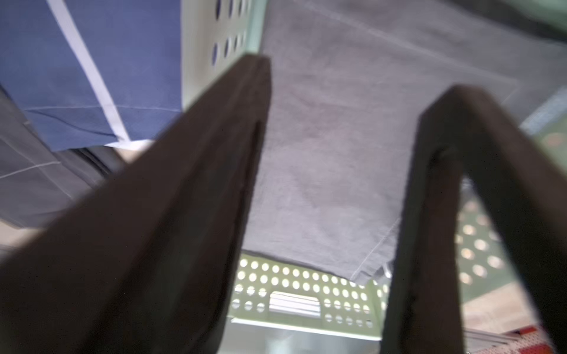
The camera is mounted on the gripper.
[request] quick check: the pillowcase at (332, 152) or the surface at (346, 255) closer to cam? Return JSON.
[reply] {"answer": "pillowcase at (332, 152)"}
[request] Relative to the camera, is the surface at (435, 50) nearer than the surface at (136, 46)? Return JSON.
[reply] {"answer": false}
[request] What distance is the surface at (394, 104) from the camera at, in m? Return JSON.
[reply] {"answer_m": 0.188}
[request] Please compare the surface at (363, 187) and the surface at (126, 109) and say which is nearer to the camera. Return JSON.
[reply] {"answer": "surface at (126, 109)"}
